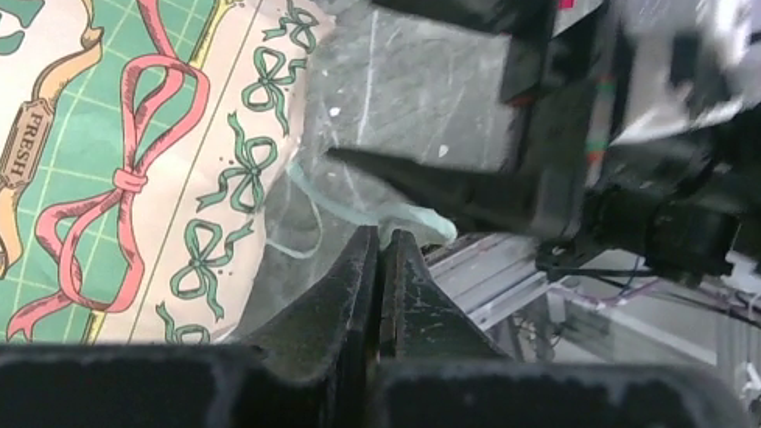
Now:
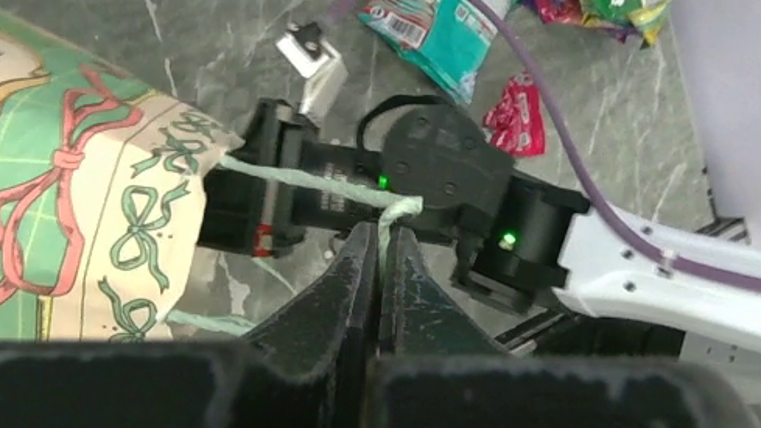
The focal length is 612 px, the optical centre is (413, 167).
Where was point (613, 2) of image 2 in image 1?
out of view
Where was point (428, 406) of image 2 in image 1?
on the gripper
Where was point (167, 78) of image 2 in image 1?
out of view
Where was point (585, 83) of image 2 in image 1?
out of view
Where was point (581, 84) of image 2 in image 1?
out of view
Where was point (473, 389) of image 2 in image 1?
on the gripper
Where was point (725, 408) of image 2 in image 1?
on the gripper
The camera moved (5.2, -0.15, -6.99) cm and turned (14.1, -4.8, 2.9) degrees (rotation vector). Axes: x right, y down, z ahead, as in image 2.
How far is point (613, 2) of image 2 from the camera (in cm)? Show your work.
In image 1: out of view, so can't triangulate
Depth by eye ≈ 54.7 cm
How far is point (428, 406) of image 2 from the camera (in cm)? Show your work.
In image 1: it moves with the camera, so can't triangulate
Depth by eye ≈ 3.3 cm
